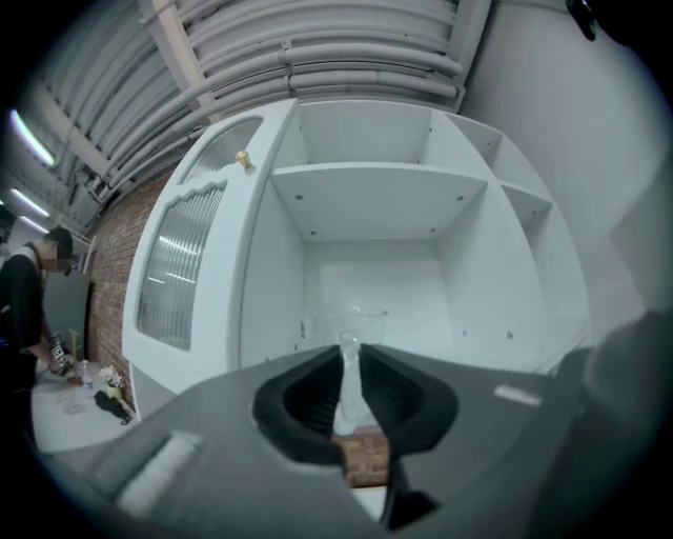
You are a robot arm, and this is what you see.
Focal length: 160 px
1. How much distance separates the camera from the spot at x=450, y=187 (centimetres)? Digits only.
24.8
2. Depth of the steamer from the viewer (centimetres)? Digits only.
Steamer not visible
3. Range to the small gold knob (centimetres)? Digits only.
19.1
